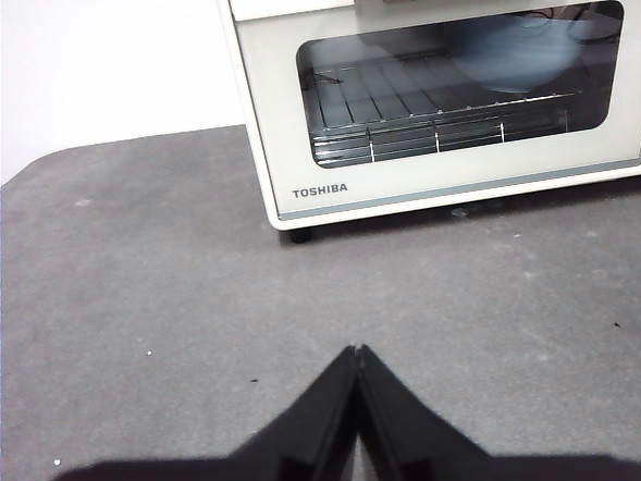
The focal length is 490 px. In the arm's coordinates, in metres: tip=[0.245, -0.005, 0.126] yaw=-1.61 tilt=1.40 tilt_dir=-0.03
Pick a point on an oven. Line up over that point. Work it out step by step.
Oven: pixel (502, 102)
Spot straight below the gripper: below the image
Error right in the image ≈ 0.104 m
Error up in the image ≈ 0.273 m
Image right, in the arm's axes = (cos(yaw), sin(yaw)) = (cos(-1.61), sin(-1.61)) = (-0.039, -0.999)
Image up, in the arm's axes = (-sin(yaw), cos(yaw)) = (0.999, -0.039)
Move = error right × image right + error up × image up = 0.104 × (-0.039, -0.999) + 0.273 × (0.999, -0.039) = (0.269, -0.115) m
New position = tip + move = (0.245, -0.005) + (0.269, -0.115) = (0.514, -0.120) m
Length of the move = √(0.269² + (-0.115)²) = 0.293 m
Lined up to begin with (within 0.02 m)? 0.293 ≥ 0.02, so no
